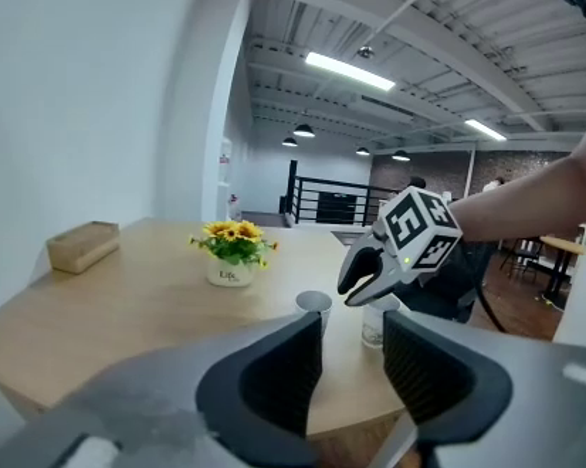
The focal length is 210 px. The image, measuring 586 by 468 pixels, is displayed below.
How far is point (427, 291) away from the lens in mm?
1092

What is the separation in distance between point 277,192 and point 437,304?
4.285m

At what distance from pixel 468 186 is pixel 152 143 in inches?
206.97

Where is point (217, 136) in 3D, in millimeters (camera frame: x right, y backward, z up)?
(-577, -1484, 692)

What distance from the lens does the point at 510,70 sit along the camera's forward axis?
128.6 cm

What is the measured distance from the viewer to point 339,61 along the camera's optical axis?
1.773 metres

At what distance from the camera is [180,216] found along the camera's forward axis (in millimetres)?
1354

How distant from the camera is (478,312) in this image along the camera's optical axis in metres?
1.681

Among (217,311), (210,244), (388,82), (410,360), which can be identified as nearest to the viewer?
(410,360)

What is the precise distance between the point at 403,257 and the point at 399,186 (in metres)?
4.890

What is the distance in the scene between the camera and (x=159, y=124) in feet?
3.469

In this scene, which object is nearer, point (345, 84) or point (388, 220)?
point (388, 220)

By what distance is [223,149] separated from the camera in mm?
1936

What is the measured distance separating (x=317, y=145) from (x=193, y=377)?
4.962m

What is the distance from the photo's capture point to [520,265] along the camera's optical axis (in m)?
2.581

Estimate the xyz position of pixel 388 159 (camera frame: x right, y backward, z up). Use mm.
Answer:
(2142, -4357, 1696)

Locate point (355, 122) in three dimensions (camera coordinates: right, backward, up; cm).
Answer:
(129.0, -410.2, 242.2)

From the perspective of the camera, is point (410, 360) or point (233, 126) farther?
point (233, 126)

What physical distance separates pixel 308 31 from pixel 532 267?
528.1cm

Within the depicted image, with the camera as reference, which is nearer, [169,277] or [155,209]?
[169,277]

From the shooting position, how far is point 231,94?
101.49 inches

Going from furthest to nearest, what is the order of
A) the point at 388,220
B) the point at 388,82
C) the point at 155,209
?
the point at 388,82 > the point at 155,209 > the point at 388,220

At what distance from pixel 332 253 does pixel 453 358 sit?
831mm
